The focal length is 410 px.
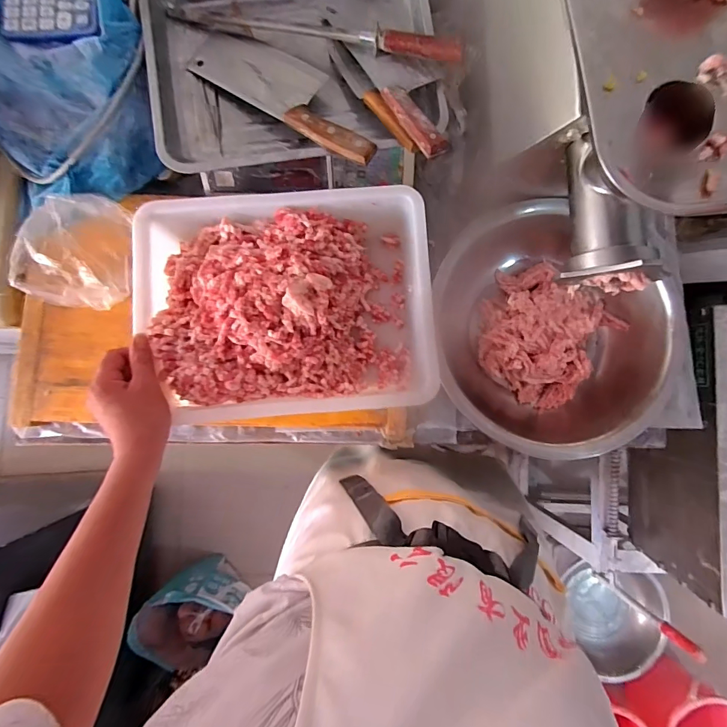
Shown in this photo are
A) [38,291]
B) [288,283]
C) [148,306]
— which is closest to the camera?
[288,283]

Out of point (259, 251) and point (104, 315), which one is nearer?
point (259, 251)

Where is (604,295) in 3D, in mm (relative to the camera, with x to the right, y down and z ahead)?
(404, -115, 648)

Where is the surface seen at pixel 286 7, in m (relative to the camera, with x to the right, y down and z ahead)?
(-0.111, -0.520, 0.577)

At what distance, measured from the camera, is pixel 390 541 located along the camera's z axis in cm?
41.2

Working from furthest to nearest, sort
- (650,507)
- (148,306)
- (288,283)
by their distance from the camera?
(650,507) > (148,306) > (288,283)

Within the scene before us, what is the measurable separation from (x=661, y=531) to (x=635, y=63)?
90.8 cm

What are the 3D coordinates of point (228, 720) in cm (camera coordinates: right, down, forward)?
(-7.0, 18.7, 23.4)

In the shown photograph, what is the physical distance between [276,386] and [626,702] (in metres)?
1.594

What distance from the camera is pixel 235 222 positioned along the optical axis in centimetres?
56.2

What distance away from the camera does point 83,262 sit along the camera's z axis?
0.587 metres

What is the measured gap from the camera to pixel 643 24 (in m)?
0.306

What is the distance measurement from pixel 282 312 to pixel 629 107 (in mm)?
397

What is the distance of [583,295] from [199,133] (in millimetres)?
629

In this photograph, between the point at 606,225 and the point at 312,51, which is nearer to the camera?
the point at 606,225

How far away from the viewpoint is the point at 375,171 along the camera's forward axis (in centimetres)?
61.9

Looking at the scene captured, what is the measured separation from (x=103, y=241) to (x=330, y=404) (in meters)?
0.408

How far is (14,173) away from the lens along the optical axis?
662 mm

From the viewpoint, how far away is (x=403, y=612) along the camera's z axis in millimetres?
287

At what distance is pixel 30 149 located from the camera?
0.624 metres

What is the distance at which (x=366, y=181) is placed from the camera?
641 millimetres

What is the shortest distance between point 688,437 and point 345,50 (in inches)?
34.75

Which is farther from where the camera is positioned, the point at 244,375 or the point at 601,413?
the point at 601,413
